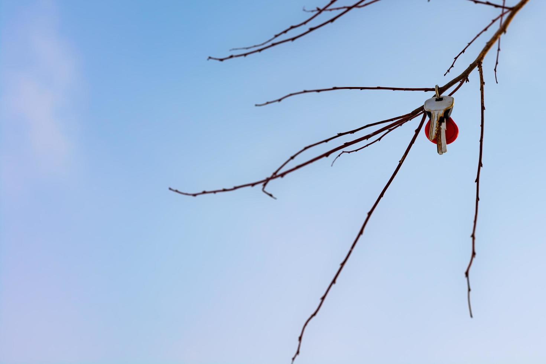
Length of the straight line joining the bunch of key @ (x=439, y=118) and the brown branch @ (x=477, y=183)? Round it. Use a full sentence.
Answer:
The vector from the bunch of key @ (x=439, y=118) to the brown branch @ (x=477, y=183) has a length of 4 inches.
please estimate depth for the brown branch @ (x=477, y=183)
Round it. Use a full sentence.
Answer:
The brown branch @ (x=477, y=183) lies at roughly 25 inches from the camera.
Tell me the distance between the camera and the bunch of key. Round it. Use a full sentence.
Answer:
The picture puts the bunch of key at a depth of 27 inches.
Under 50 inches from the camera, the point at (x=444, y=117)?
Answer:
Yes
